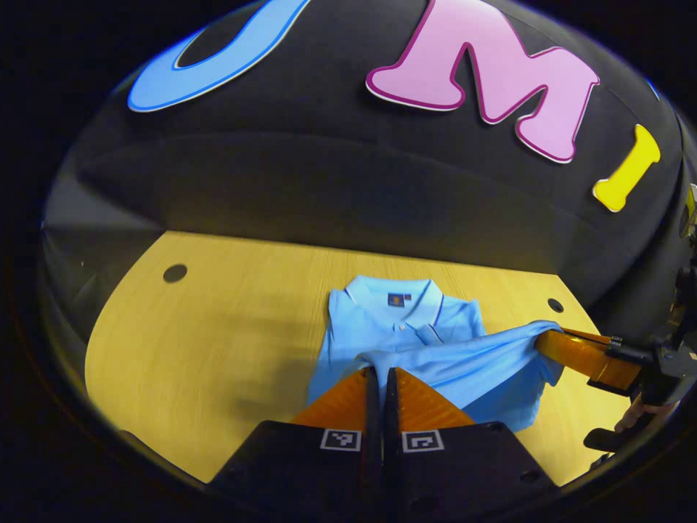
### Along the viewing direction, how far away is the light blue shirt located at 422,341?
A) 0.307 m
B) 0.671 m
A

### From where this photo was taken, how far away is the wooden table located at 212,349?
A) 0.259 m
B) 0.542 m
A

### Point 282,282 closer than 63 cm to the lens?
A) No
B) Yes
B

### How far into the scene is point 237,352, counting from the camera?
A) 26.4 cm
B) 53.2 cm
A

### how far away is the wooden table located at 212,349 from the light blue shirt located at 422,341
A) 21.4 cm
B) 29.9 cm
B

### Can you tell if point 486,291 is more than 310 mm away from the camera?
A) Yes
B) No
A

